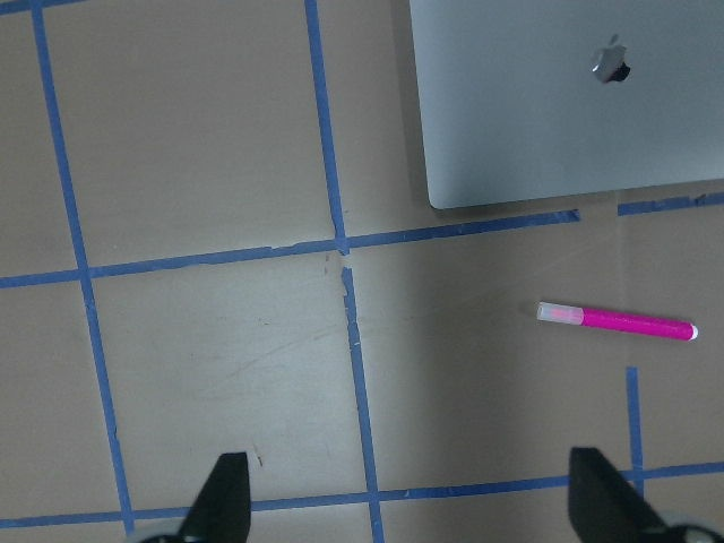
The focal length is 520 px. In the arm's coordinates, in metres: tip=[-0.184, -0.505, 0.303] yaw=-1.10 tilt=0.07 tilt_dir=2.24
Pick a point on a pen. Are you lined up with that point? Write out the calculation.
Pen: pixel (617, 322)
Going straight down, the gripper lands at: (402, 296)
Offset right in the image ~ 0.183 m
Offset up in the image ~ -0.021 m
Image right, in the arm's axes = (cos(yaw), sin(yaw)) = (cos(-1.10), sin(-1.10)) = (0.454, -0.891)
Image up, in the arm's axes = (-sin(yaw), cos(yaw)) = (0.891, 0.454)
Move = offset right * image right + offset up * image up = 0.183 * (0.454, -0.891) + (-0.021) * (0.891, 0.454) = (0.064, -0.173) m
New position = tip + move = (-0.184, -0.505) + (0.064, -0.173) = (-0.120, -0.678) m
Length of the move = sqrt(0.064**2 + (-0.173)**2) = 0.184 m
Lined up (within 0.02 m)? 0.184 >= 0.02, so no
